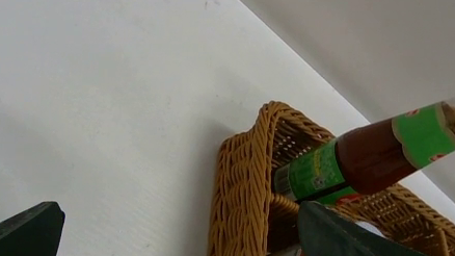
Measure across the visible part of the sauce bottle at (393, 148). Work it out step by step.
Physical size: about 4.3 cm
Edge pixels: (382, 121), (404, 176)
Size in the image = sqrt((404 - 382)^2 + (176 - 121)^2) = 59 px
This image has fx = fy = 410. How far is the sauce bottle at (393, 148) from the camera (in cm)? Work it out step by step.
Depth = focal length * physical size / size in the image = 410 * 4.3 / 59 = 29.9 cm
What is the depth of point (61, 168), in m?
0.271
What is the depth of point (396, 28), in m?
0.526
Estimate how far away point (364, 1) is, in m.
0.513
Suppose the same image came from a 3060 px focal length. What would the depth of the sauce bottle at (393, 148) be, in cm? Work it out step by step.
Depth = focal length * physical size / size in the image = 3060 * 4.3 / 59 = 223.0 cm
